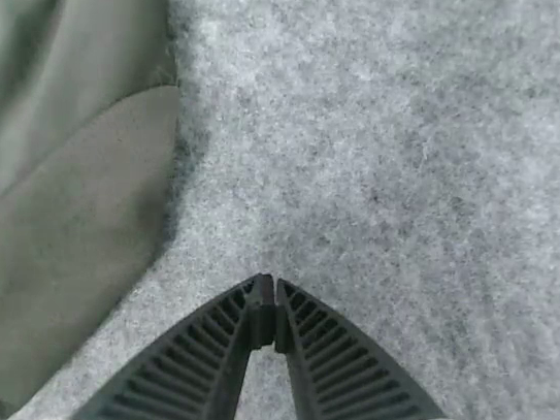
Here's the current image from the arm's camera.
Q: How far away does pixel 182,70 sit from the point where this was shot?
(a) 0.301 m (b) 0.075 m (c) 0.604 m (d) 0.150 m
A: (d)
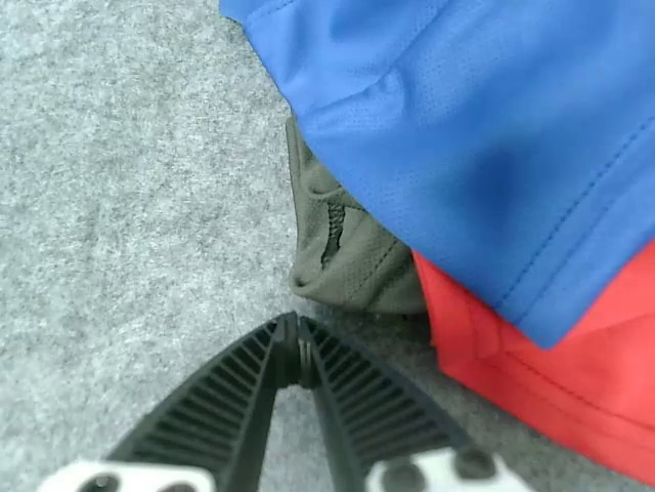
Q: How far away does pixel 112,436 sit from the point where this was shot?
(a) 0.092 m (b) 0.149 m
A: (b)
